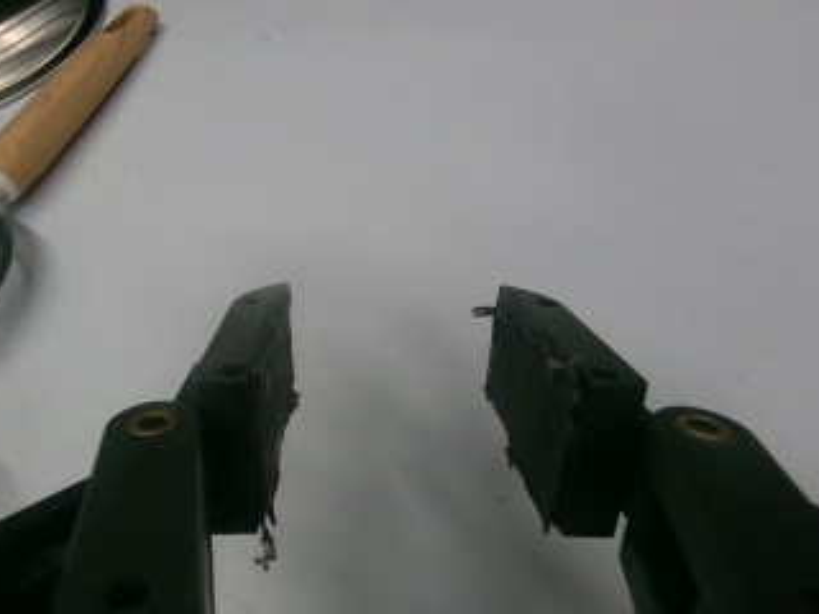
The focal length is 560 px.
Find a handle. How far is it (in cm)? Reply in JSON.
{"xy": [26, 147], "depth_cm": 21.2}
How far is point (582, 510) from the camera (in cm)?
7.7
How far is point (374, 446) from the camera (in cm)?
15.4
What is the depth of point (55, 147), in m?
0.222
